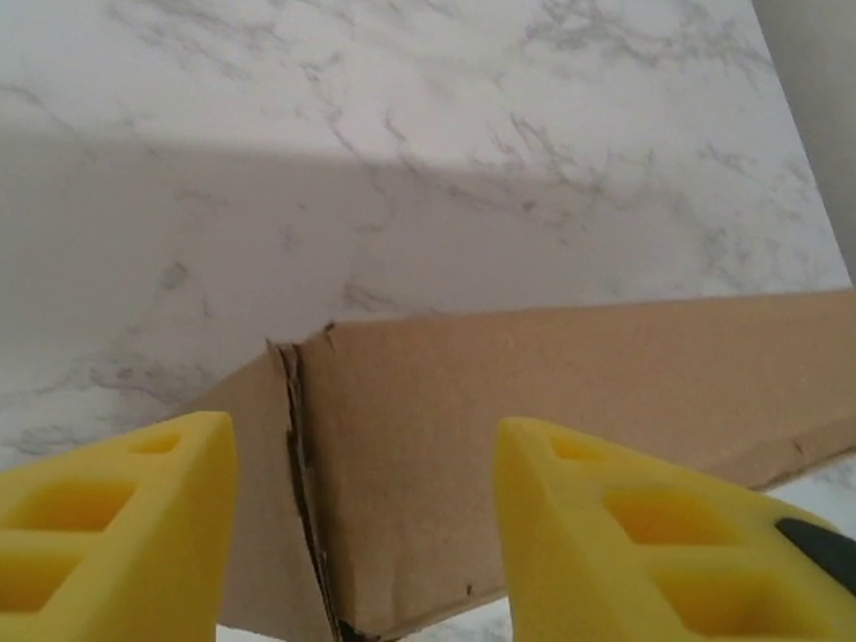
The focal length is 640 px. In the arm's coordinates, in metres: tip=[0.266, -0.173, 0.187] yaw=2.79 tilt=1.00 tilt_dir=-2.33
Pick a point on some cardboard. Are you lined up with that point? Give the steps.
Cardboard: at (747, 390)
Where the gripper would land if lowered straight down: (300, 454)
Offset right in the image ≈ 0.142 m
Offset up in the image ≈ 0.022 m
Image right, in the arm's axes = (cos(yaw), sin(yaw)) = (cos(2.79), sin(2.79)) = (-0.939, 0.344)
Image up, in the arm's axes = (-sin(yaw), cos(yaw)) = (-0.344, -0.939)
Move = offset right × image right + offset up × image up = 0.142 × (-0.939, 0.344) + 0.022 × (-0.344, -0.939) = (-0.141, 0.028) m
Target = tip + move = (0.266, -0.173) + (-0.141, 0.028) = (0.125, -0.145) m
Distance to move = √((-0.141)² + 0.028²) = 0.144 m
Lined up (within 0.02 m)? 0.144 ≥ 0.02, so no
